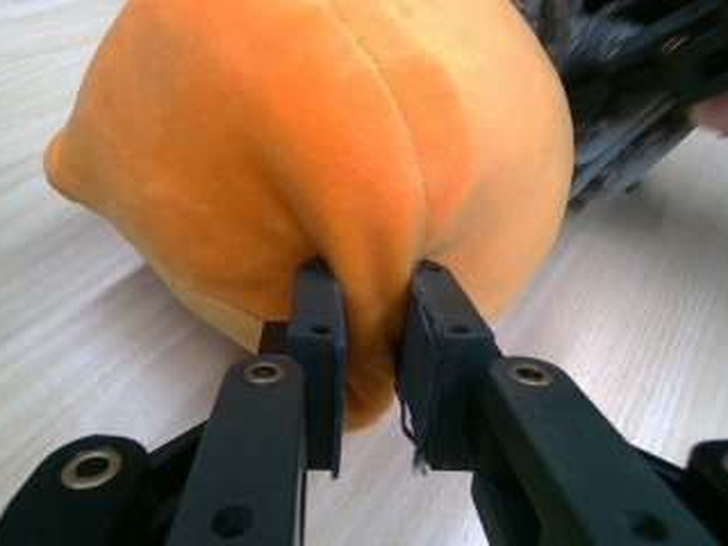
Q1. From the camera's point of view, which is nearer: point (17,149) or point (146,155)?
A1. point (146,155)

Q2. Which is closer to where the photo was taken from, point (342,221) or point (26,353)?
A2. Point (342,221) is the nearer one.

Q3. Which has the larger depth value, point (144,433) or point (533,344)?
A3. Farther: point (533,344)

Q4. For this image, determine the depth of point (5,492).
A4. 115 millimetres.

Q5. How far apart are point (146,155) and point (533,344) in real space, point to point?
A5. About 141 millimetres apart.

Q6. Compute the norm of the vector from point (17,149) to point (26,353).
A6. approx 97 millimetres

